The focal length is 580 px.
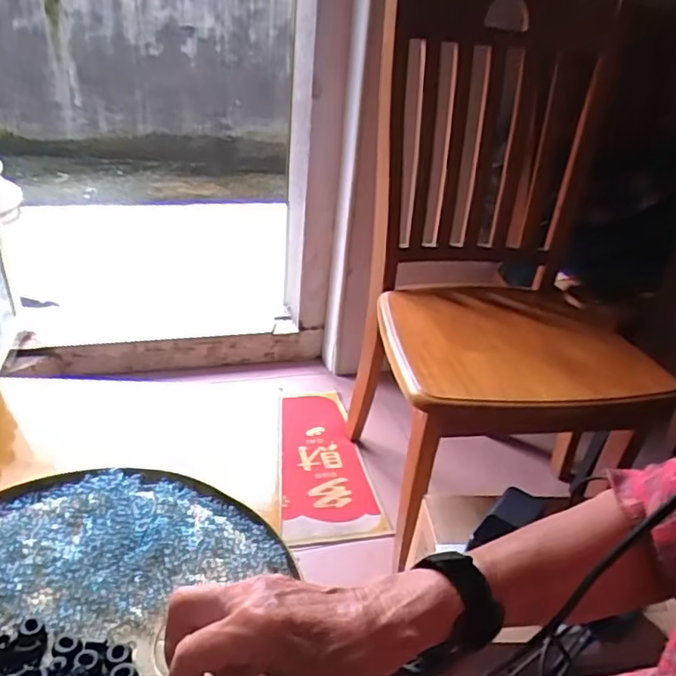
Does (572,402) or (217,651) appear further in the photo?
(572,402)

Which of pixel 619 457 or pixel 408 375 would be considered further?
pixel 619 457

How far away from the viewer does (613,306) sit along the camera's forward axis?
110.2cm

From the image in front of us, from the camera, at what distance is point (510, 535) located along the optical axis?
37.8 centimetres

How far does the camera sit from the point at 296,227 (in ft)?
5.403

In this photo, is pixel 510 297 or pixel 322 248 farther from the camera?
pixel 322 248

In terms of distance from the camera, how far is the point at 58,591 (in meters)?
0.378

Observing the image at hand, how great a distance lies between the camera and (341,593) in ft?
1.035

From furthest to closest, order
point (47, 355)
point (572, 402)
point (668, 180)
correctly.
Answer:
point (47, 355) > point (668, 180) > point (572, 402)

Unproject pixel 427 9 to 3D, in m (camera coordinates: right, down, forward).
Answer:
(0.134, -0.490, 0.956)

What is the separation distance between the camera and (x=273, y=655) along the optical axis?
0.910 ft

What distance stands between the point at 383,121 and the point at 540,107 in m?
0.279

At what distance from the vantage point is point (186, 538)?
0.427 metres

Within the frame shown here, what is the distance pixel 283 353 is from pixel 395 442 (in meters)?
0.445

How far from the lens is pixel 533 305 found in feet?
3.611

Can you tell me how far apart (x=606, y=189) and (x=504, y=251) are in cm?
26.8

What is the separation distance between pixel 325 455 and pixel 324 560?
290 millimetres

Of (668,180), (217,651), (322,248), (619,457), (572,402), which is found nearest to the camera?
(217,651)

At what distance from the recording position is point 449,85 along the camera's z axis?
1079 millimetres

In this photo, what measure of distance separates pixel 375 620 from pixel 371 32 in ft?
3.950

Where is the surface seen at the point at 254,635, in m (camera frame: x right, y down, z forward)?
(-0.042, 0.150, 0.277)

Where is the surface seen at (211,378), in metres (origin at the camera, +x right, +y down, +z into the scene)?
(-0.341, 0.112, 1.563)

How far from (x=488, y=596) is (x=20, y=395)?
1.357m
